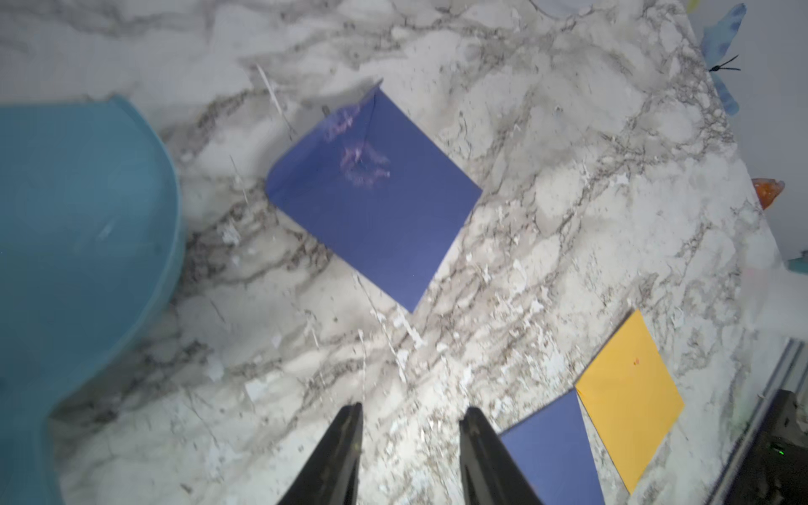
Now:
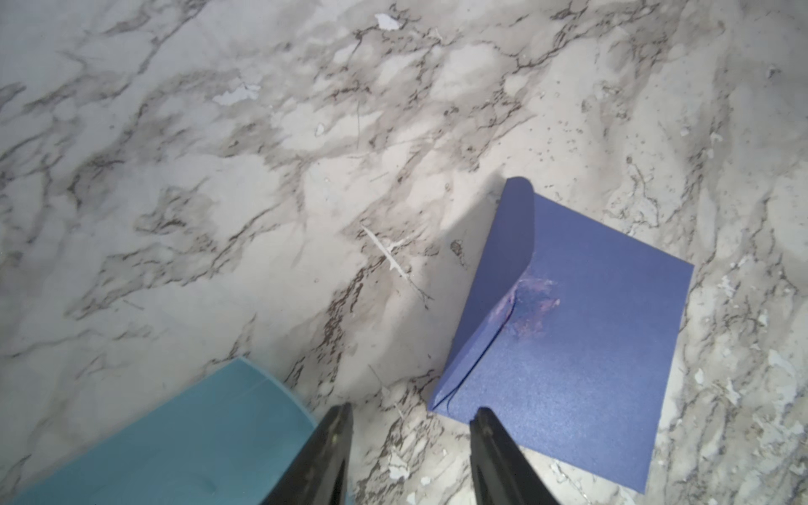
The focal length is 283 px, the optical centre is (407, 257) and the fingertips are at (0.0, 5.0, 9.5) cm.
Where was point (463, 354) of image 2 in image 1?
[307, 176]
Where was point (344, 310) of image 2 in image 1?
[221, 111]
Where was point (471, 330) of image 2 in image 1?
[317, 163]
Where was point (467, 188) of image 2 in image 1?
[346, 78]
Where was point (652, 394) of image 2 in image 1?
[434, 255]
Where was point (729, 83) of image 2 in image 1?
[532, 102]
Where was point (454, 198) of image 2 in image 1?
[334, 79]
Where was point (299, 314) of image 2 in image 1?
[180, 97]
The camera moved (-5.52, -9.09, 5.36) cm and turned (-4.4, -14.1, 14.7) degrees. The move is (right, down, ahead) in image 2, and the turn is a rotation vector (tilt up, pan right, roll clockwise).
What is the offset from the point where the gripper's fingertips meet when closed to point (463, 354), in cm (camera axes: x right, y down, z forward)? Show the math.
In image 1: (307, 176)
Lens distortion: small
Corrected for the turn = (307, 176) rotated by (4.4, 14.1, -14.7) degrees = (360, 176)
Shift in y = 176 - 354 = -178 px
Pixels from centre = 176 - 257 = -81 px
Depth = (focal length · move down - pixels from centre · move ahead) / shift = (283 · (-9.09) - (-81) · 5.36) / (-178) = (-2572.47 - (-434.16)) / (-178) = -2138.31 / (-178) = 12.0 cm
Right of the camera ≈ 2.4 cm
Down from the camera ≈ 3.9 cm
Offset = (right, down, depth) - fingertips = (2.4, 3.9, 12.0) - (0.0, 5.0, 9.5) = (2.4, -1.1, 2.5) cm
Would the fingertips close on that exact spot? no
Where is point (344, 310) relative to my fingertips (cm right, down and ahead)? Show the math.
In image 1: (221, 111)
Lens distortion: small, but non-square pixels can throw off triangulation
Estimated depth ≈ 13.0 cm
Right of the camera = (x - centre x) · depth / focal length = (344 - 407) · 13.0 / 283 = -2.9 cm
Down from the camera = (y - centre y) · depth / focal length = (310 - 257) · 13.0 / 283 = 2.4 cm
Offset = (right, down, depth) - fingertips = (-2.9, 2.4, 13.0) - (0.0, 5.0, 9.5) = (-2.9, -2.6, 3.5) cm
Would the fingertips close on that exact spot? no
